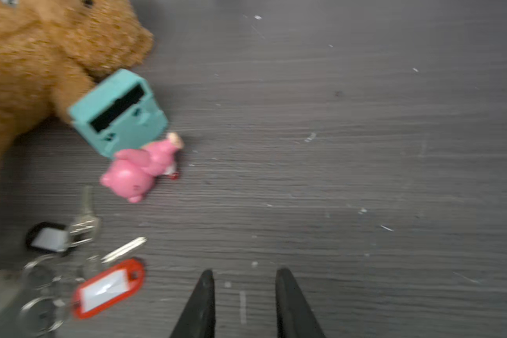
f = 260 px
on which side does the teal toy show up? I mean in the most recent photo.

left

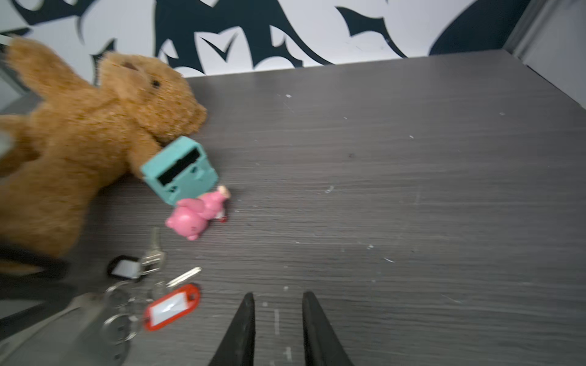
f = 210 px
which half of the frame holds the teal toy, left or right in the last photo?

left

